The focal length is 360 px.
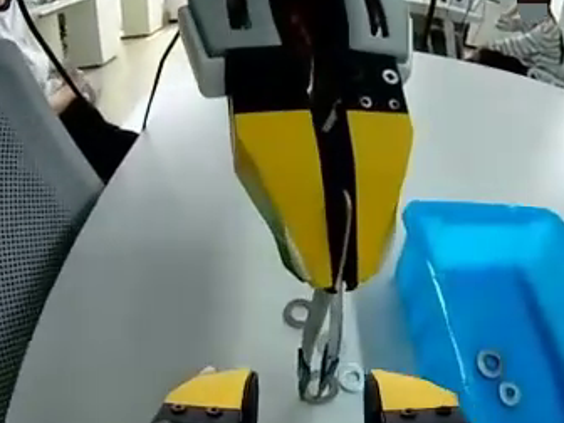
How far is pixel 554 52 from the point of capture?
1464 millimetres

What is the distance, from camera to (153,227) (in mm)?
242

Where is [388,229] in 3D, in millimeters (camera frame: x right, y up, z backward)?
(28, -5, -90)

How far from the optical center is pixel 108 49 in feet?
9.254

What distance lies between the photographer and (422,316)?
0.164 m

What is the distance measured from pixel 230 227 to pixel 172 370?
11.0 cm

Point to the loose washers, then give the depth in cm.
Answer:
(353, 378), 16.4 cm

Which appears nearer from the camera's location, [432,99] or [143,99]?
[432,99]

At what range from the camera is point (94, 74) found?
2.605 m

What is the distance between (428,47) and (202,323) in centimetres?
239.5

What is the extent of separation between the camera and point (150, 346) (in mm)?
173

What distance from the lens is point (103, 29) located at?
103.39 inches

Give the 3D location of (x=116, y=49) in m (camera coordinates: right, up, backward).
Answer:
(-1.682, 1.601, -3.011)

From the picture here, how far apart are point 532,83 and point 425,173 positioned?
608 millimetres

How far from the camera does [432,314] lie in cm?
15.2

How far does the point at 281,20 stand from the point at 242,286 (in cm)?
15.2

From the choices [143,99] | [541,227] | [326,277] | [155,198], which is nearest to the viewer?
[326,277]

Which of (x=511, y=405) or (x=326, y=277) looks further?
(x=511, y=405)
